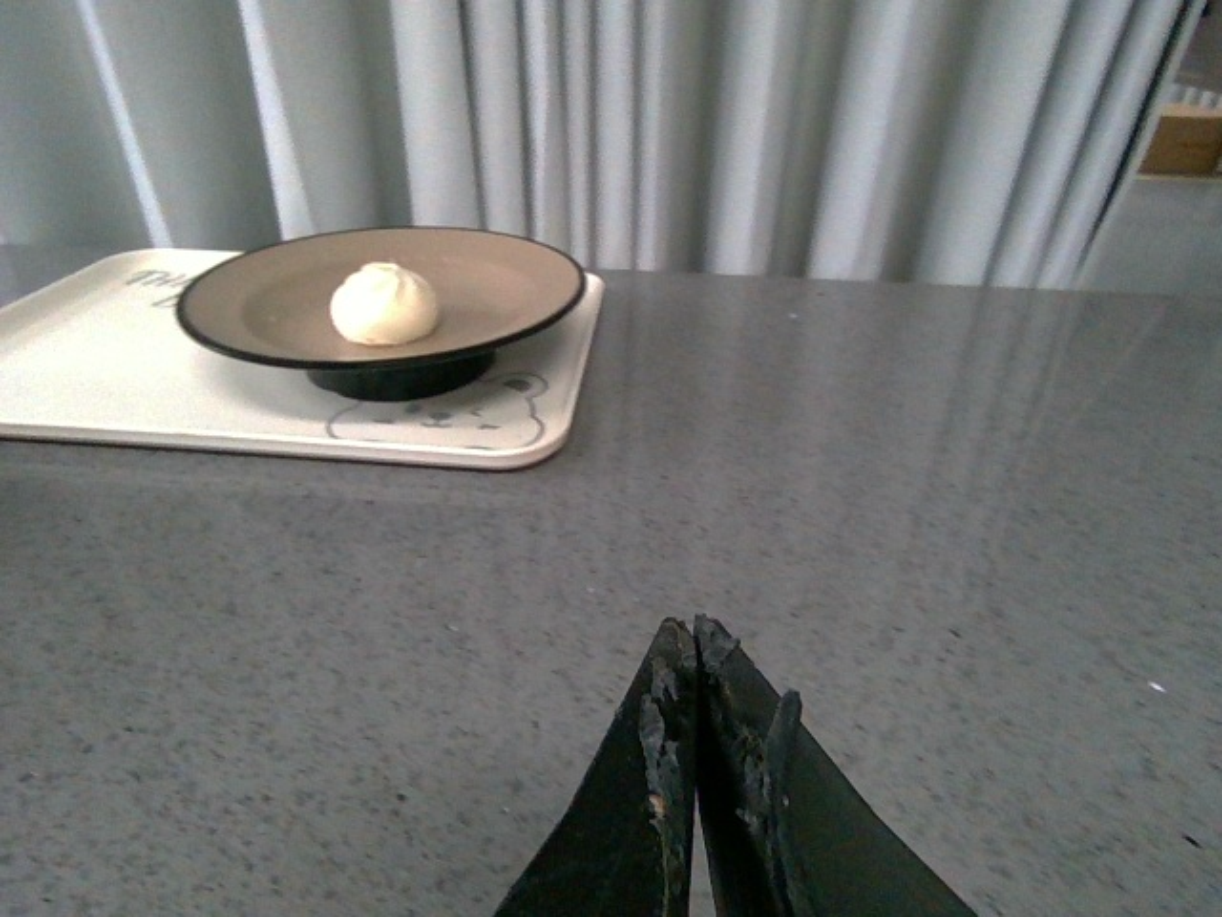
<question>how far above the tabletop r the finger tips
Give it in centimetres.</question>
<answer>~12.8 cm</answer>
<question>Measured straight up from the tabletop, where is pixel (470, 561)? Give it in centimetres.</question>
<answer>~0.0 cm</answer>
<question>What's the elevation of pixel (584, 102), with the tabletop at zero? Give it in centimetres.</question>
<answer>~13.2 cm</answer>
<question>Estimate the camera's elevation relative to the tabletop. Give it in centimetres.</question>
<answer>~20.0 cm</answer>
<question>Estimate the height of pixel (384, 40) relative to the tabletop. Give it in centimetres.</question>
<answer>~17.0 cm</answer>
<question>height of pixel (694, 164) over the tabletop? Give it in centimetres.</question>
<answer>~8.5 cm</answer>
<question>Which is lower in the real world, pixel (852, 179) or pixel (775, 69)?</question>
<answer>pixel (852, 179)</answer>
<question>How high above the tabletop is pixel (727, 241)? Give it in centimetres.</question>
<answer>~2.6 cm</answer>
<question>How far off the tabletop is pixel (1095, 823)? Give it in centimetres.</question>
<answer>~0.0 cm</answer>
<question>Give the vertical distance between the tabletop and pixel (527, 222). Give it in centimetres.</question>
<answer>~4.1 cm</answer>
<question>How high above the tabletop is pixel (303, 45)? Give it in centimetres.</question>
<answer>~16.7 cm</answer>
